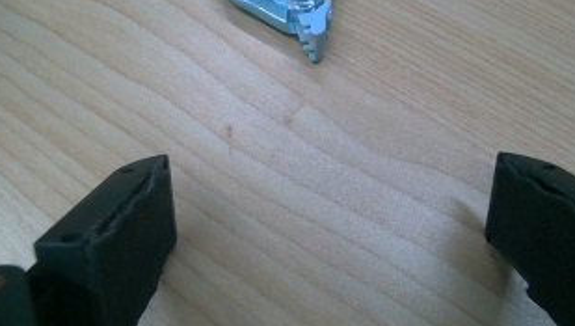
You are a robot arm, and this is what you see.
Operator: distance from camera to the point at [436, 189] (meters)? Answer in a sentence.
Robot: In camera coordinates, the point at [436, 189] has a depth of 0.11 m.
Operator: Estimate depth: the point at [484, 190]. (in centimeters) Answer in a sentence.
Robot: The estimated depth of the point at [484, 190] from the camera is 11 cm.
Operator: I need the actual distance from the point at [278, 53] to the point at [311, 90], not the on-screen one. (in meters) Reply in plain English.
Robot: Straight-line distance, the point at [278, 53] to the point at [311, 90]: 0.02 m.
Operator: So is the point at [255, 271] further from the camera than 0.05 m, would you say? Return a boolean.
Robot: True
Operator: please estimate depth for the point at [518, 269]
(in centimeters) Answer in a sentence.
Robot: Looking through the camera, the point at [518, 269] is about 8 cm away.
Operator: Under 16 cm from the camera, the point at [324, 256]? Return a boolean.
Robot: True
